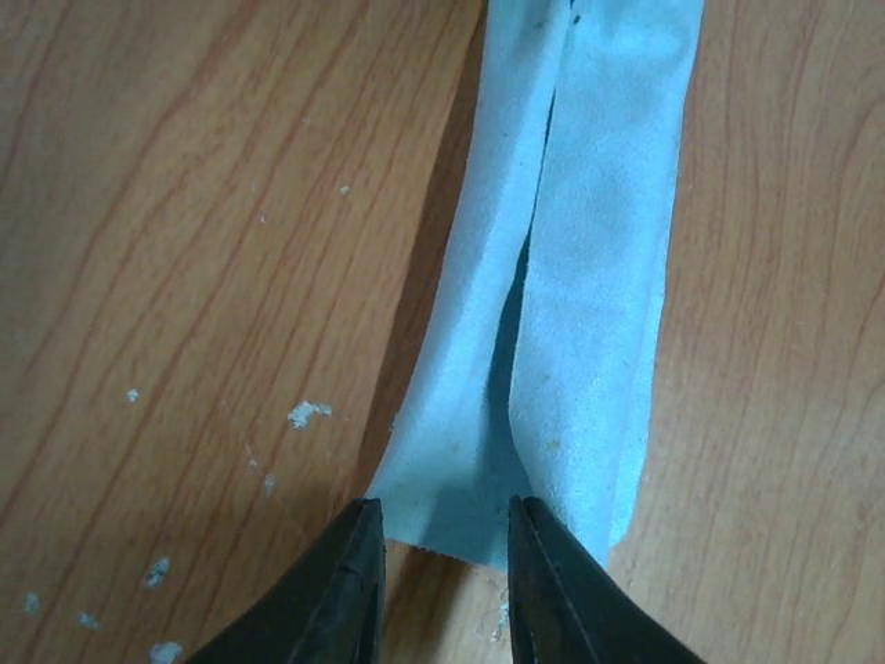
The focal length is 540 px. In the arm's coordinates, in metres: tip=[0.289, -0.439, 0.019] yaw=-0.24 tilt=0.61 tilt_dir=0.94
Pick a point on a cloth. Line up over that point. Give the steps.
Cloth: pixel (527, 401)
Where the gripper would land: (444, 530)
Error right in the picture ≈ 0.012 m
Error up in the picture ≈ 0.022 m
Picture right, in the arm's axes = (cos(yaw), sin(yaw)) = (cos(-0.24), sin(-0.24)) = (0.971, -0.238)
Picture up, in the arm's axes = (-sin(yaw), cos(yaw)) = (0.238, 0.971)
Move = error right × picture right + error up × picture up = 0.012 × (0.971, -0.238) + 0.022 × (0.238, 0.971) = (0.017, 0.019) m
Target = tip + move = (0.289, -0.439) + (0.017, 0.019) = (0.306, -0.420) m
Length of the move = √(0.017² + 0.019²) = 0.025 m
Already lined up (within 0.02 m)? 0.025 ≥ 0.02, so no
